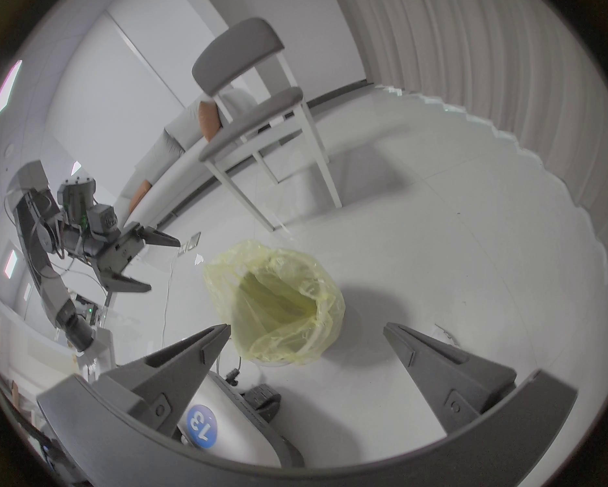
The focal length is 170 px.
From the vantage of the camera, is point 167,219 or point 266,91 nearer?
point 266,91

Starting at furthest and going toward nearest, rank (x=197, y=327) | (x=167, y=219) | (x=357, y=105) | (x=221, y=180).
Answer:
(x=167, y=219) → (x=357, y=105) → (x=197, y=327) → (x=221, y=180)

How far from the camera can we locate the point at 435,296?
36.7 cm

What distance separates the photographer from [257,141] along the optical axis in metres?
0.440

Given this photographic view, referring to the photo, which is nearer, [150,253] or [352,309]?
[352,309]

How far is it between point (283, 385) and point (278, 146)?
1.595 meters

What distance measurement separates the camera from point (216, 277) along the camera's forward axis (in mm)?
316

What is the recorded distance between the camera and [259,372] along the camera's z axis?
0.463 metres

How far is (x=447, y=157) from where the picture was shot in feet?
1.810

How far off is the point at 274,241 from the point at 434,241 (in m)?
0.618

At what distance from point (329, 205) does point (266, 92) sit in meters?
1.083

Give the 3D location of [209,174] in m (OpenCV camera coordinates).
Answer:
(-0.865, -0.627, 1.352)

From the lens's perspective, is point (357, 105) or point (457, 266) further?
point (357, 105)

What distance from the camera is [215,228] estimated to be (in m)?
1.061

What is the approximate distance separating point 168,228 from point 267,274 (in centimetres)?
201.7

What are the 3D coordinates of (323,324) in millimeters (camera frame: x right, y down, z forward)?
(31, 125, 244)

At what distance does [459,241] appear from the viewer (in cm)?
39.5

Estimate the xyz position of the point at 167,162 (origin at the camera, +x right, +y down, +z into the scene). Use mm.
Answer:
(-1584, -933, 1502)

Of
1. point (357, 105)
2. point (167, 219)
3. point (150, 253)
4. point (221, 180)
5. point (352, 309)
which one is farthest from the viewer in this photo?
point (167, 219)

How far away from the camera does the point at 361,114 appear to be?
1080mm

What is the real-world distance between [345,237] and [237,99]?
4.576 ft

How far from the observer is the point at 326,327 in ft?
0.803

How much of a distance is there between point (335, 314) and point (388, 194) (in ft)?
1.769
